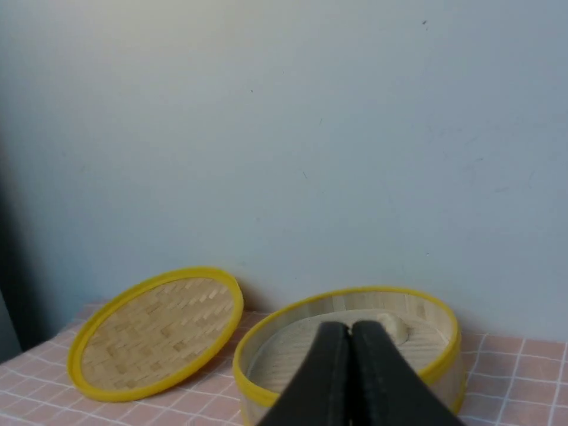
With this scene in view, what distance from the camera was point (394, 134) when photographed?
0.626 m

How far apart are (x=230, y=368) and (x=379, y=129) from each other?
327 mm

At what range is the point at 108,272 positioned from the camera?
942mm

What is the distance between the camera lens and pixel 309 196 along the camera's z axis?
0.709 meters

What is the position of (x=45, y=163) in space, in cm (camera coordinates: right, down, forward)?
(-39.3, -8.2, 92.1)

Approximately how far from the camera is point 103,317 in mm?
706

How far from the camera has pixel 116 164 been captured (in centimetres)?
84.4

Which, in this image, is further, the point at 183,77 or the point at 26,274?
the point at 26,274

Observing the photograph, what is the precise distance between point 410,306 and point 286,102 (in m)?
0.307

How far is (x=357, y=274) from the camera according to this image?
2.362 ft

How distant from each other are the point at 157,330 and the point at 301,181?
263 millimetres

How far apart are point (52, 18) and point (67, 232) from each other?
0.355 meters

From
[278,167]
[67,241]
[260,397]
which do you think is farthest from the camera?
[67,241]

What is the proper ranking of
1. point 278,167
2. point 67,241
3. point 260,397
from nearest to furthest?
point 260,397 → point 278,167 → point 67,241

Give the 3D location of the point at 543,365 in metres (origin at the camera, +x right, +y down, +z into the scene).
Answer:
(0.293, 0.173, 0.590)

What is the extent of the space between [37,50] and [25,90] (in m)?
0.078

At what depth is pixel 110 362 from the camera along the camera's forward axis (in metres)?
0.650

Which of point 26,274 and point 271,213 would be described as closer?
point 271,213

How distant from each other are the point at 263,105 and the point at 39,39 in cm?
37.8

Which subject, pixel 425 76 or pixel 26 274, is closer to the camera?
pixel 425 76

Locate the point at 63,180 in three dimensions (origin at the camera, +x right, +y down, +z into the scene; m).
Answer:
(-0.363, -0.054, 0.915)

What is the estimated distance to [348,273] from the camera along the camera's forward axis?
2.378 feet

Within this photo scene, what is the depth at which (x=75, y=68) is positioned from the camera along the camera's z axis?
812mm
